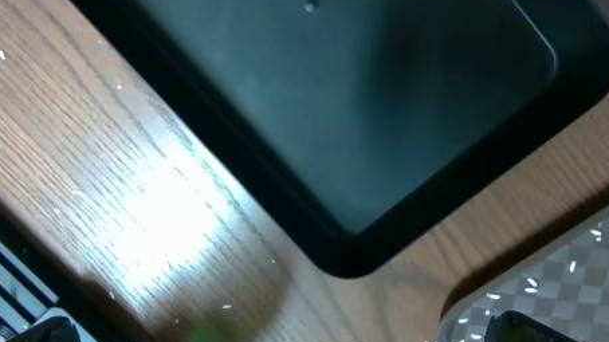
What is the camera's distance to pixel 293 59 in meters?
0.260

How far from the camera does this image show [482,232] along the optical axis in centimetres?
27.6

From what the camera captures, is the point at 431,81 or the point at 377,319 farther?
the point at 377,319

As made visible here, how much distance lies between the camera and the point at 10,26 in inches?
10.48

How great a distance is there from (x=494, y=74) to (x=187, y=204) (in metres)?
0.203

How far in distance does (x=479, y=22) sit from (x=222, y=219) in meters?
0.194

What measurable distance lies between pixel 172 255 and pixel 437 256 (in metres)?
0.176

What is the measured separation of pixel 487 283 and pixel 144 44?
26.1cm

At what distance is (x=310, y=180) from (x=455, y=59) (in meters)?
0.109

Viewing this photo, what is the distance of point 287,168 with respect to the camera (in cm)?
27.4

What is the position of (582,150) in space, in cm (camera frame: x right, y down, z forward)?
(16.2, -1.2, 26.3)

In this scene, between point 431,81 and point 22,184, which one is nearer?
point 431,81

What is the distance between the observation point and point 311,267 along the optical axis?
0.288 meters

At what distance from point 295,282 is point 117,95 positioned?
6.60 inches

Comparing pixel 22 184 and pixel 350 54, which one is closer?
pixel 350 54

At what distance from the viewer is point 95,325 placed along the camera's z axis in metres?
0.292

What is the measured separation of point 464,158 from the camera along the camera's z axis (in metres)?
0.266

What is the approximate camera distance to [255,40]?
25.9cm

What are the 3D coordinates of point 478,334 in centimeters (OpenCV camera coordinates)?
(11.4, 10.8, 28.8)

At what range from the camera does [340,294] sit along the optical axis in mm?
291

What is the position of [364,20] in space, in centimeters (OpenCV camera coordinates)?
(3.4, -8.6, 25.3)
